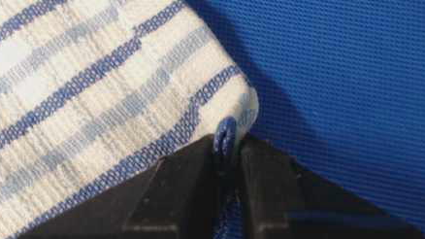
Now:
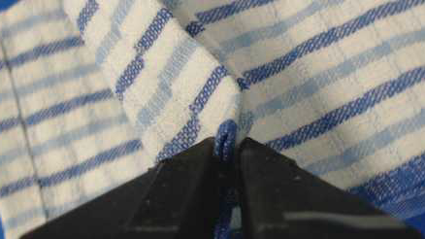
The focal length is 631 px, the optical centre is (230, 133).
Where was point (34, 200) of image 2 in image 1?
out of view
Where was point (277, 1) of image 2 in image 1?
out of view
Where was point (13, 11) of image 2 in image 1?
out of view
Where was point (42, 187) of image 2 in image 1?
out of view
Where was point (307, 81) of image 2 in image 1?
out of view
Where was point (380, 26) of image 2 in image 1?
out of view
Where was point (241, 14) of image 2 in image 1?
out of view
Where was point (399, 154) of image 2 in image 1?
out of view
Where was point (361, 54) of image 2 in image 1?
out of view
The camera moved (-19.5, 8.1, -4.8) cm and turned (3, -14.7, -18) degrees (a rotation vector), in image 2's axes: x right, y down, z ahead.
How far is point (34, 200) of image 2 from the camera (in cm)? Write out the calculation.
In image 1: out of view, so can't triangulate
Depth ≈ 24.7 cm
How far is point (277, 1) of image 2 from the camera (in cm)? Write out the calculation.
In image 1: out of view, so can't triangulate
Depth ≈ 24.2 cm
